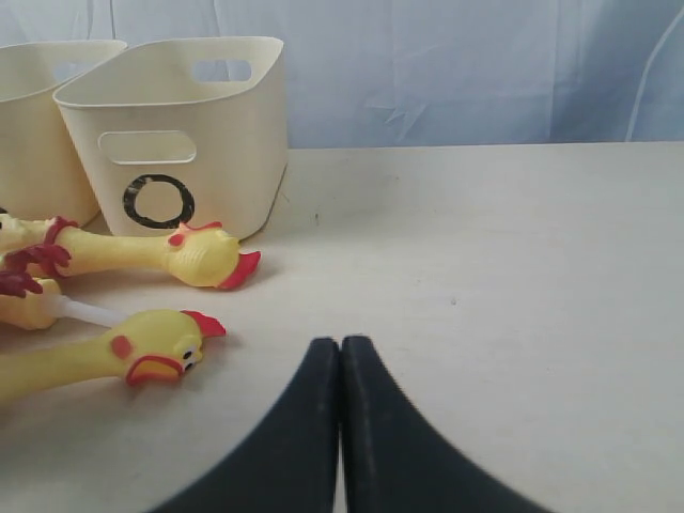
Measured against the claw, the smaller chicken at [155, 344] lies left.
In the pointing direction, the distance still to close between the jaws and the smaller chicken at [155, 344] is 19.5 cm.
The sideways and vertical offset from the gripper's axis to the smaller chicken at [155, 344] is 11.6 cm left and 11.3 cm down.
